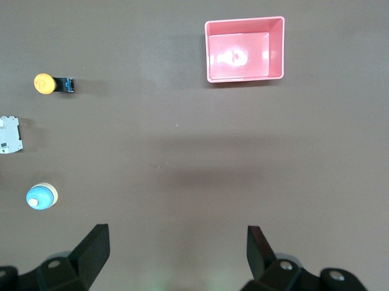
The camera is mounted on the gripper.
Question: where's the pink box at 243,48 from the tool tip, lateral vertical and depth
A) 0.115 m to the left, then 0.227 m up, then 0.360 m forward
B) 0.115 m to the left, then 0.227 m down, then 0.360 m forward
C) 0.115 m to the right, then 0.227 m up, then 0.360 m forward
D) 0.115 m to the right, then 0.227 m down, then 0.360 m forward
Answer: C)

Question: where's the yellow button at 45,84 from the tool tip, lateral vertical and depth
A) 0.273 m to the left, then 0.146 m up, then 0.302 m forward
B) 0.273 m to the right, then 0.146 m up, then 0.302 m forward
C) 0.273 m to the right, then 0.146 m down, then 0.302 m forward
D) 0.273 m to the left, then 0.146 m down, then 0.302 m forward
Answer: A)

